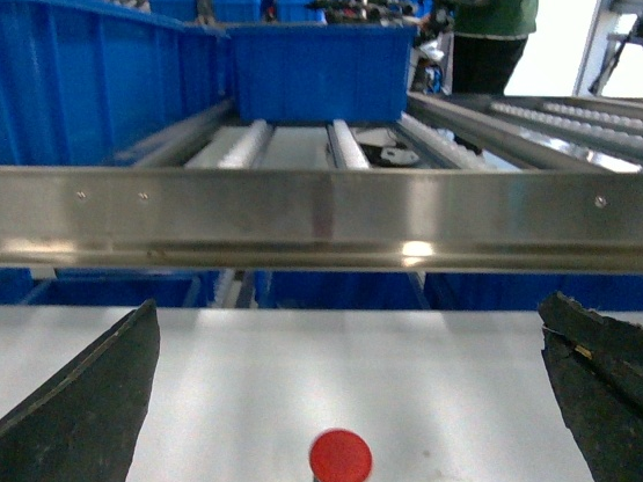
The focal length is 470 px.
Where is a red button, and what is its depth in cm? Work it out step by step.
Pixel: (341, 458)
Opposite edges: (309, 458), (372, 458)
Size in pixels = 372 - 309 = 63 px
Real size ≈ 3.8 cm
Distance = focal length × real size / size in pixels = 470 × 3.8 / 63 = 28.3 cm
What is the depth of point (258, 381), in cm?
43.1
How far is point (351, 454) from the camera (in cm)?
29.0
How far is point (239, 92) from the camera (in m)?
0.906
